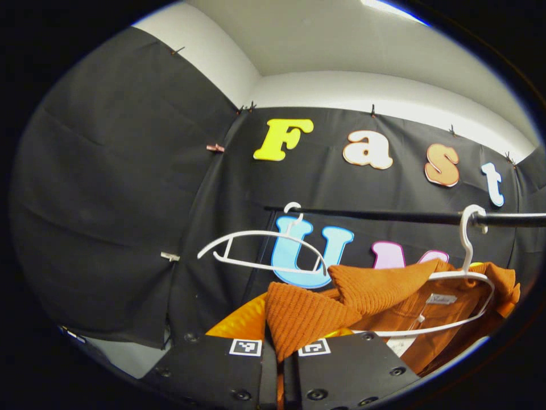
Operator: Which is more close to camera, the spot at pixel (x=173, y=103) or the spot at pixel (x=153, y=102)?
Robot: spot at pixel (x=153, y=102)
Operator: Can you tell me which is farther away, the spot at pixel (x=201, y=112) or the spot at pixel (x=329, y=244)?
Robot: spot at pixel (x=201, y=112)
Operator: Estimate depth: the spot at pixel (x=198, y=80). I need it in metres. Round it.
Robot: 0.83
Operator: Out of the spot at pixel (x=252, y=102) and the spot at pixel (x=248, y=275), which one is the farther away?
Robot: spot at pixel (x=252, y=102)
